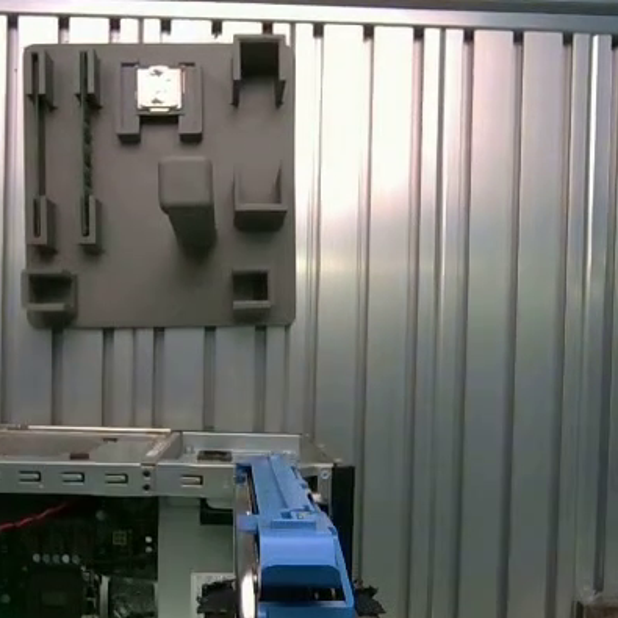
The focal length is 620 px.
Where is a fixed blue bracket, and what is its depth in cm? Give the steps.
Position in the image: (305, 617)
Endpoints: (258, 595), (351, 586)
Size in the image = sqrt((351 - 258)^2 + (595 - 586)^2) = 93 px
Physical size: about 2.0 cm
Depth = focal length * physical size / size in the image = 620 * 2.0 / 93 = 13.3 cm
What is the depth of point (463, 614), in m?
0.494
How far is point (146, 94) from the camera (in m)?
0.462
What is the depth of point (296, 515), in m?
0.159
